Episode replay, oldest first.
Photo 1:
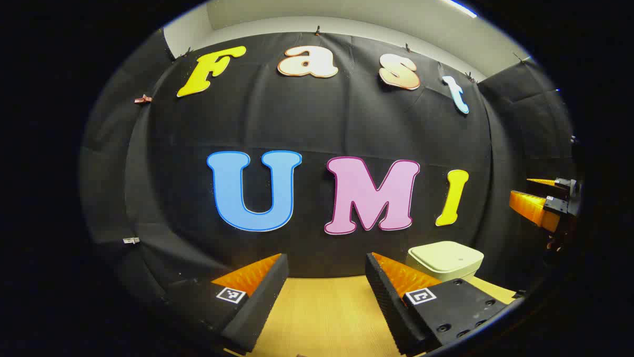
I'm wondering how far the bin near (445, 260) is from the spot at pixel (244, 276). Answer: 457 mm
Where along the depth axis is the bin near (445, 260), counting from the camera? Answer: 288 mm
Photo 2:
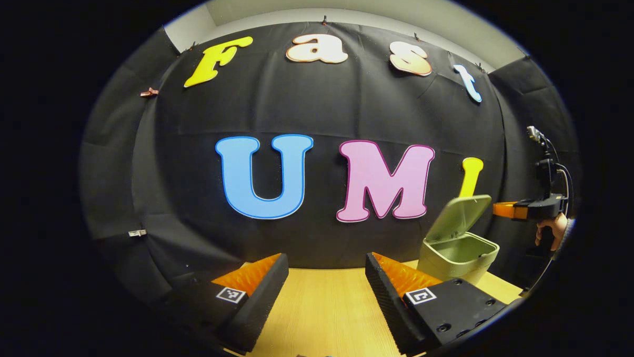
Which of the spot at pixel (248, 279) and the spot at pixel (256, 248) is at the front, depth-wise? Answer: The spot at pixel (248, 279)
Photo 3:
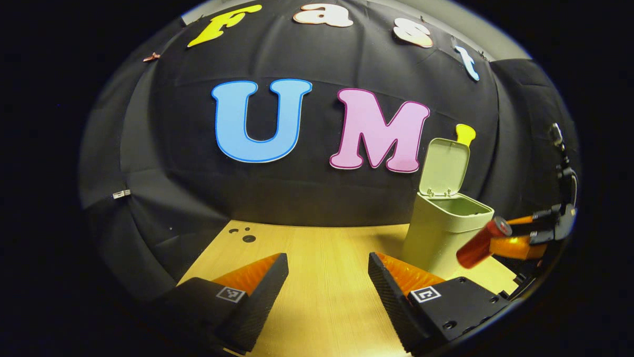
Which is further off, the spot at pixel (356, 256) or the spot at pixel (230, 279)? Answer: The spot at pixel (356, 256)
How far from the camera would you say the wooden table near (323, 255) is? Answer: 492 mm
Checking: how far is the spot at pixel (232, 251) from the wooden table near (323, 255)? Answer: 315 mm
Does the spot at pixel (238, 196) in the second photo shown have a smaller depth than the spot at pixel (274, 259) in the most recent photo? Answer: Nope
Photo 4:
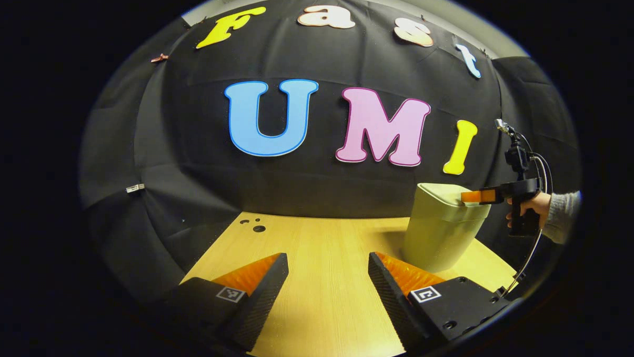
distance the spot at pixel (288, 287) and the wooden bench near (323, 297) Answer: 96 mm
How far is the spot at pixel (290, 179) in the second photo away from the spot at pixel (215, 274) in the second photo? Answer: 661 mm
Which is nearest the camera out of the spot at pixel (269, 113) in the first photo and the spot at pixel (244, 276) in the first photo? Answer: The spot at pixel (244, 276) in the first photo
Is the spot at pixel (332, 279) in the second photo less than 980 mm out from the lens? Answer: Yep
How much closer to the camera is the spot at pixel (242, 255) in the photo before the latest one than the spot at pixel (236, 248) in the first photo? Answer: 79 mm
